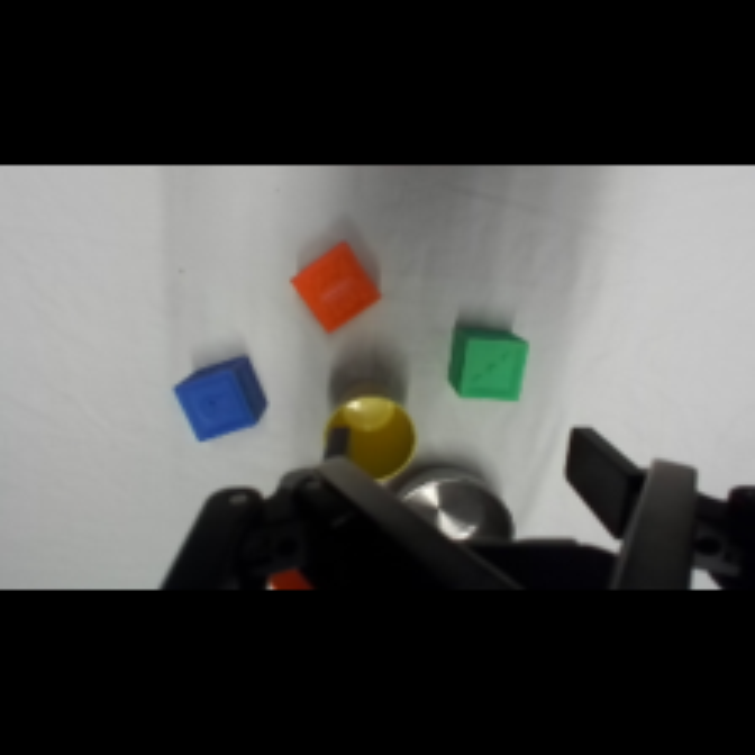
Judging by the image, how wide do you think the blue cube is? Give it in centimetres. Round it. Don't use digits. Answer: seven centimetres
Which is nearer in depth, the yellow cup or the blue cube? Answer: the blue cube
